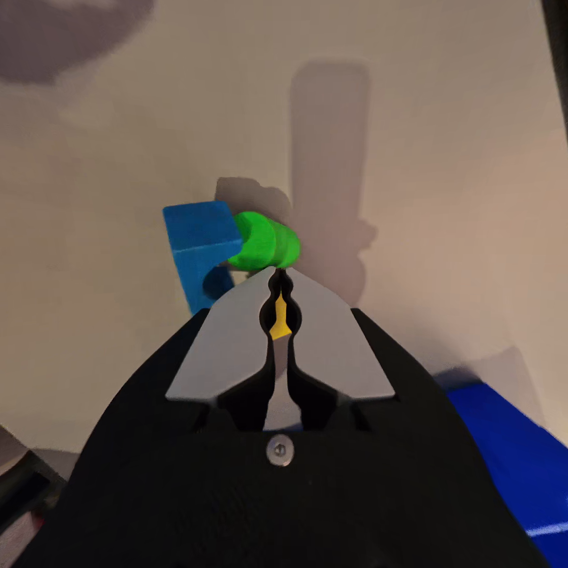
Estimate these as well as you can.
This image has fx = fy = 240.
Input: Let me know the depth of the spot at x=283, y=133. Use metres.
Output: About 0.161 m.
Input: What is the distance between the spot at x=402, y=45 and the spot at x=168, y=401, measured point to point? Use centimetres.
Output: About 21.6 cm.
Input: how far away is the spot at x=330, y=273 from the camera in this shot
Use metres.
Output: About 0.192 m.
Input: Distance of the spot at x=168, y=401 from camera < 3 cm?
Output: Nope.
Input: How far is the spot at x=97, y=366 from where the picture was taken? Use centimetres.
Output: About 23.6 cm.
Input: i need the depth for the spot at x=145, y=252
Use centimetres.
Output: About 19.4 cm.
